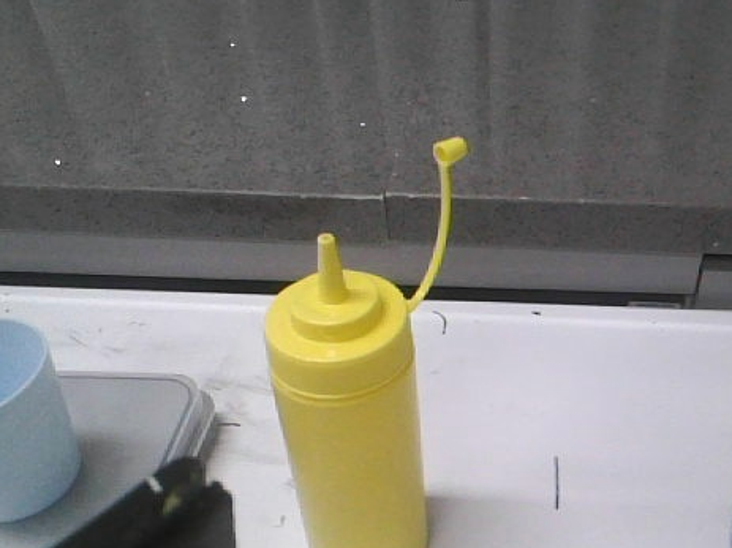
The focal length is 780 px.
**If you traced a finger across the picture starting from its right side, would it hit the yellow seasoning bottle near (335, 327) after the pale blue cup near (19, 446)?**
no

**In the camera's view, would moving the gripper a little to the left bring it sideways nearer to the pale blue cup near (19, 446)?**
yes

